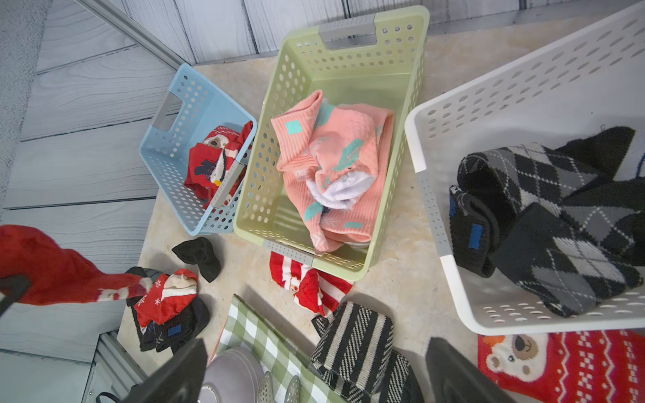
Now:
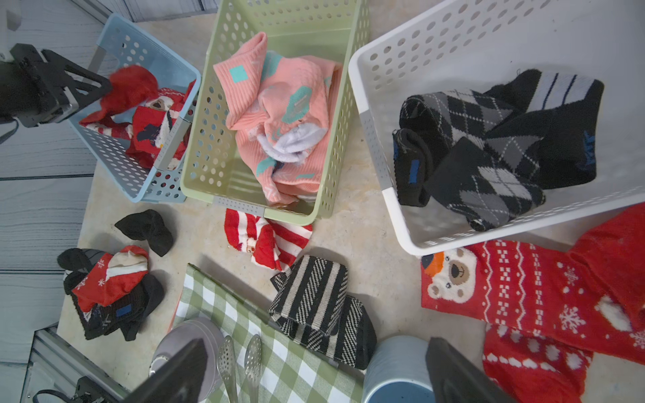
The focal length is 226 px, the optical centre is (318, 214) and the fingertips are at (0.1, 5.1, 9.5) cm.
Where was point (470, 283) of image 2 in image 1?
[539, 361]
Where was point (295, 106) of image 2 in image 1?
[347, 158]
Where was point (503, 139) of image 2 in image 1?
[585, 208]
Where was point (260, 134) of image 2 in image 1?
[309, 180]
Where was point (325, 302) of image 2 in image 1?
[370, 358]
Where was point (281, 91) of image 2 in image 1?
[333, 143]
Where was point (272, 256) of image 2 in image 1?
[315, 301]
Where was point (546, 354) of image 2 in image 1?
out of view
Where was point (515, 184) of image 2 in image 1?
[602, 262]
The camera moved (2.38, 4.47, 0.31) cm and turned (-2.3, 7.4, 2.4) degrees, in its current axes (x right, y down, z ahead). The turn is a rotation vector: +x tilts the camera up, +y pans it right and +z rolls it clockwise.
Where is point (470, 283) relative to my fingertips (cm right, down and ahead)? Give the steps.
In image 1: (539, 361)
Lens distortion: small, but non-square pixels can throw off triangulation
Depth ≈ 24.5 cm
Right of the camera ≈ 16.6 cm
Down from the camera ≈ 7.0 cm
Offset = (right, down, depth) − fingertips = (16.6, 7.0, 24.5) − (0.1, 5.1, 9.5) = (16.5, 1.9, 15.0) cm
Would closing now pinch that exact spot? no
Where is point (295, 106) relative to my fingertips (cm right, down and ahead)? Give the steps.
In image 1: (347, 158)
Lens distortion: small, but non-square pixels can throw off triangulation
Depth ≈ 26.7 cm
Right of the camera ≈ -2.7 cm
Down from the camera ≈ -11.9 cm
Offset = (right, down, depth) − fingertips = (-2.7, -11.9, 26.7) − (0.1, 5.1, 9.5) = (-2.8, -17.0, 17.2) cm
Would closing now pinch that exact spot? no
